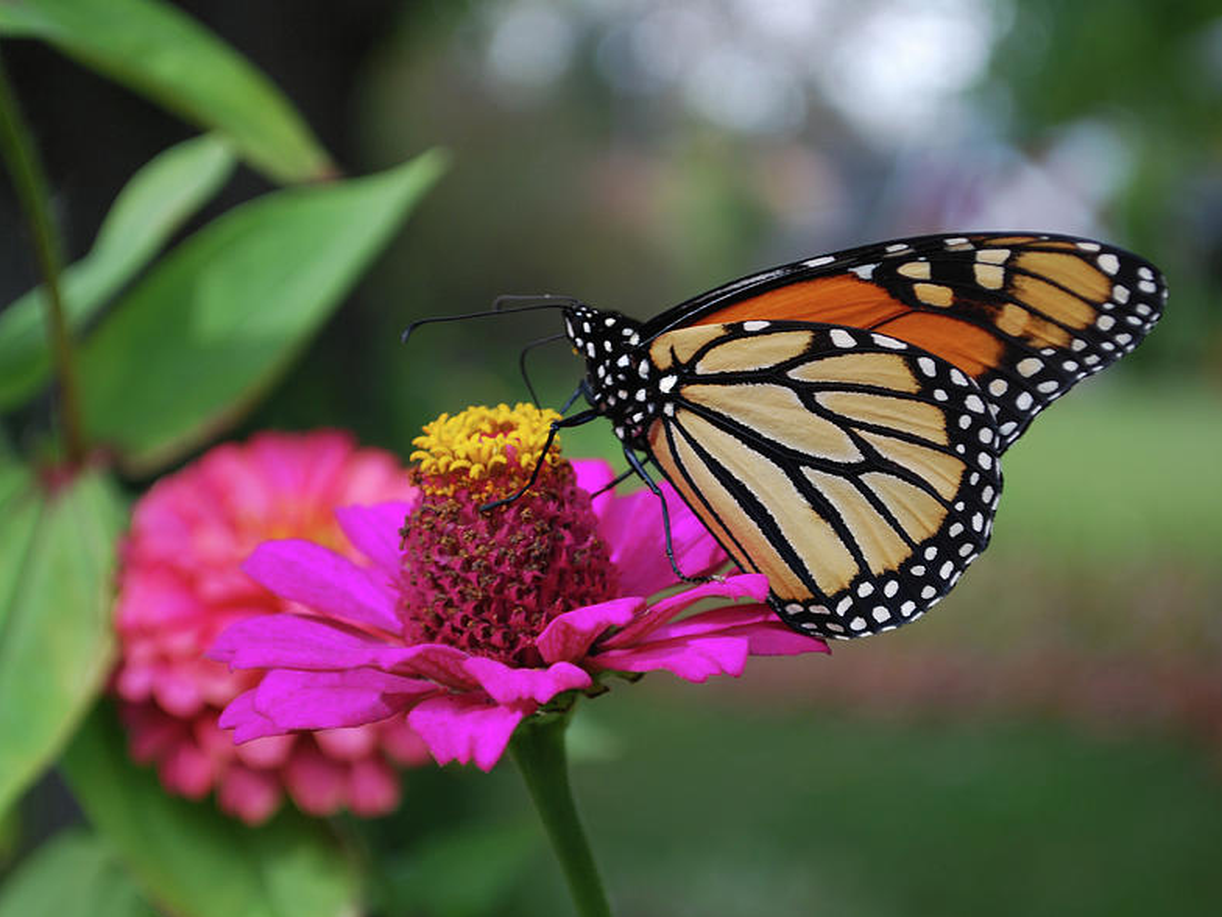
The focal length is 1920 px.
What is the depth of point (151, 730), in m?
0.193
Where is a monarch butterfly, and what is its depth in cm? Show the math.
Position in the image: (862, 406)
Edges: (554, 429), (1161, 303)
Apparent size = √((1161 - 554)² + (429 - 303)²) = 620 px
Actual size ≈ 6.3 cm
Distance from the camera = focal length × actual size / apparent size = 1920 × 6.3 / 620 = 19.5 cm
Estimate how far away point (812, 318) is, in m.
0.200
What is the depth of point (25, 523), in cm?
19.1
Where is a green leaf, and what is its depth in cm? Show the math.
Position in the image: (233, 312)
Edges: (89, 434), (432, 153)
Apparent size = √((432 - 89)² + (434 - 153)²) = 443 px
Actual size ≈ 4.6 cm
Distance from the camera = focal length × actual size / apparent size = 1920 × 4.6 / 443 = 19.9 cm
